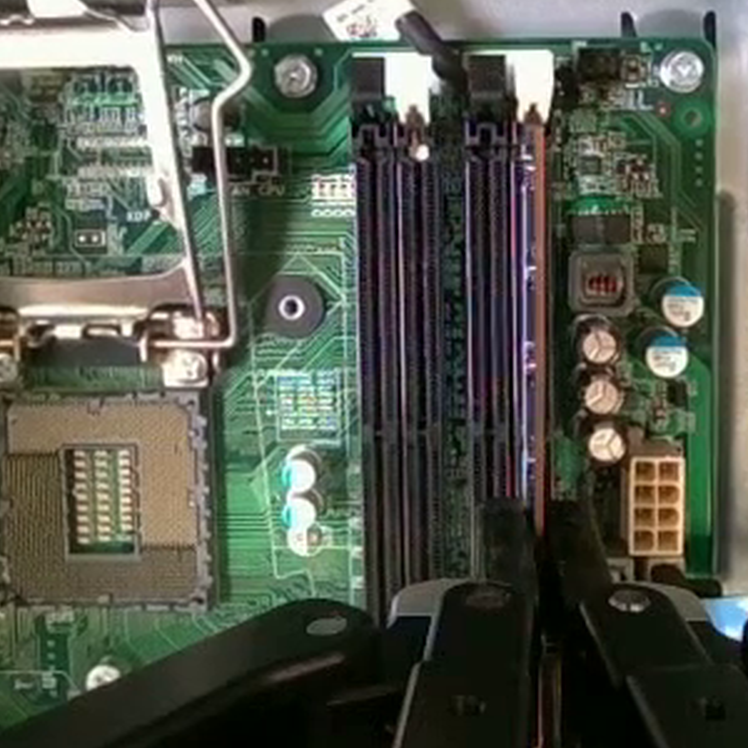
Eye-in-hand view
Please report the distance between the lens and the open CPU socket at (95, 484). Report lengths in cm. Close to 19 cm.
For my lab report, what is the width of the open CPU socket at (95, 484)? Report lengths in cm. I'd estimate 4 cm.
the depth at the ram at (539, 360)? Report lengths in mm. About 171 mm from the camera.
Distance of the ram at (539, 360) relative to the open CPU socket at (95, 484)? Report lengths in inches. It comes to 4 in.
